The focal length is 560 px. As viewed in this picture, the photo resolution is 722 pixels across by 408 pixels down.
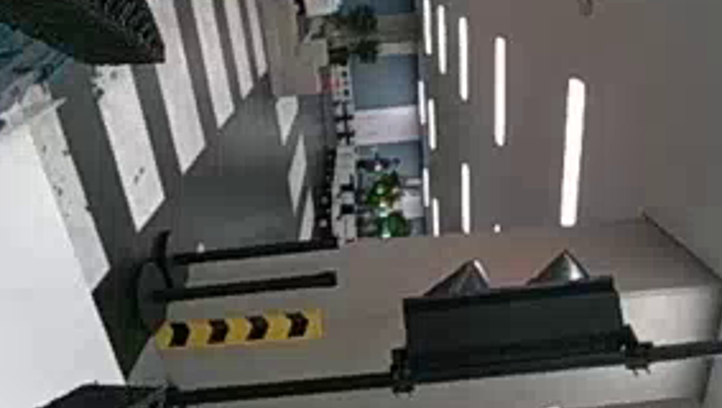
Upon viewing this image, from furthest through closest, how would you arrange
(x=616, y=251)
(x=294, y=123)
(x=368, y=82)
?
(x=368, y=82) → (x=294, y=123) → (x=616, y=251)

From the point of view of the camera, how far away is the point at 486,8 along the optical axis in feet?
22.568

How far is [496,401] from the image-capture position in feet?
8.949

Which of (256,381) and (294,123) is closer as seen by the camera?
(256,381)

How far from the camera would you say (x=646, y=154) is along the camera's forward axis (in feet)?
10.348

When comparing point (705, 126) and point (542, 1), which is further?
point (542, 1)

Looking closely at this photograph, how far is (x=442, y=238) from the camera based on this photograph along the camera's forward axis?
10.622 feet

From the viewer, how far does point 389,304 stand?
2647mm

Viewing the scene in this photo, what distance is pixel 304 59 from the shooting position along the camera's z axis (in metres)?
6.683

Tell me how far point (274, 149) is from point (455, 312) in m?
4.626

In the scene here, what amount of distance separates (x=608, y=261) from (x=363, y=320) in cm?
128.8

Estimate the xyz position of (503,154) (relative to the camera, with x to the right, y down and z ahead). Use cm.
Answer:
(169.4, -58.5, 655.3)

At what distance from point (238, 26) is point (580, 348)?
13.868 feet

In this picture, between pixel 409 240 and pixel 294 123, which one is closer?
pixel 409 240

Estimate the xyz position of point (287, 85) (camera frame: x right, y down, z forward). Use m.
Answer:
(-0.867, -1.394, 6.593)

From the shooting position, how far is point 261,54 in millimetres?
5971

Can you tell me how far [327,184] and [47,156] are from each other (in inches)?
345.80

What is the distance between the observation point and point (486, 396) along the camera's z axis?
2716 millimetres

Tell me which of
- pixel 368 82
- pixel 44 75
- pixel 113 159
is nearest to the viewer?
pixel 44 75

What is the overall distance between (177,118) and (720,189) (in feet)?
9.302

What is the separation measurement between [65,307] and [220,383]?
2.232 m

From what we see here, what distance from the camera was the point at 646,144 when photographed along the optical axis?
3.147 m

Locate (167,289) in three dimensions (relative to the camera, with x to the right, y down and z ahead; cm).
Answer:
(-88.6, 39.4, 253.3)
